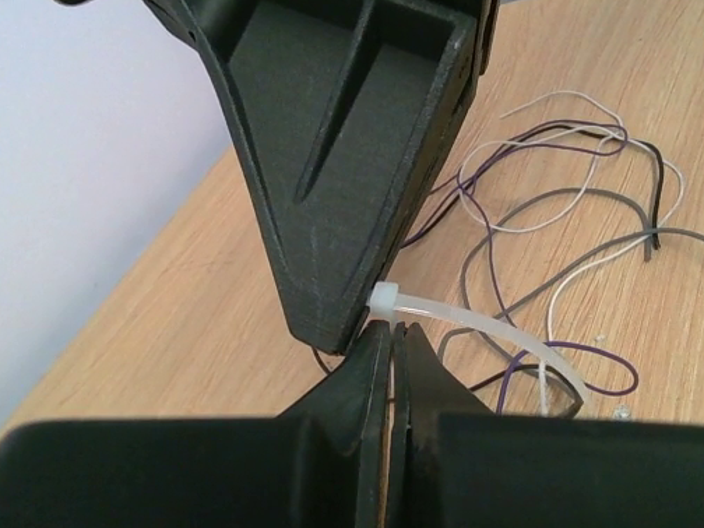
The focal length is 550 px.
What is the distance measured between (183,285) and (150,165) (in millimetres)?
214

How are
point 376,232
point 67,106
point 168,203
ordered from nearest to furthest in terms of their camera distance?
point 376,232 → point 67,106 → point 168,203

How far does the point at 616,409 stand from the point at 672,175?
0.157m

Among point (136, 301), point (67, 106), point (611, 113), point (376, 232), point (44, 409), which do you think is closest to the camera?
point (376, 232)

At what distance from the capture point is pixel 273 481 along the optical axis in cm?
3.2

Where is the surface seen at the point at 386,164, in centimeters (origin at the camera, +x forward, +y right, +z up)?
(12.6, 0.8, 2.3)

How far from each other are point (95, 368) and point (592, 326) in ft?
1.432

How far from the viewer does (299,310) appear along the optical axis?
0.126m

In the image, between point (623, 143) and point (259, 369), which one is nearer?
point (623, 143)

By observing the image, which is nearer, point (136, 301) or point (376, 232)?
point (376, 232)

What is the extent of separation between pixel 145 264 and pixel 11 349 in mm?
158

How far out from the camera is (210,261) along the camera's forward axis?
53.4cm

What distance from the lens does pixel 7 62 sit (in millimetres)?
548

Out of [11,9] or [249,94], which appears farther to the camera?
[11,9]

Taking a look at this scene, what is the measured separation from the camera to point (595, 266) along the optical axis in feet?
0.999

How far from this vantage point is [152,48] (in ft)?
2.169

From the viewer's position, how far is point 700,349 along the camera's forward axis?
0.798ft

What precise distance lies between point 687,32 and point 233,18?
40.1 centimetres

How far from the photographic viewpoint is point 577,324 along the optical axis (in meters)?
0.286

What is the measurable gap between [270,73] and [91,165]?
0.560 meters

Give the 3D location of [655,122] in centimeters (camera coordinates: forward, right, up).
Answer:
(35.2, 20.3, 9.5)

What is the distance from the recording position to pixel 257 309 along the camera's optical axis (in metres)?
0.447

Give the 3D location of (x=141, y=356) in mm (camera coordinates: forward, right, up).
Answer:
(487, -183, -81)
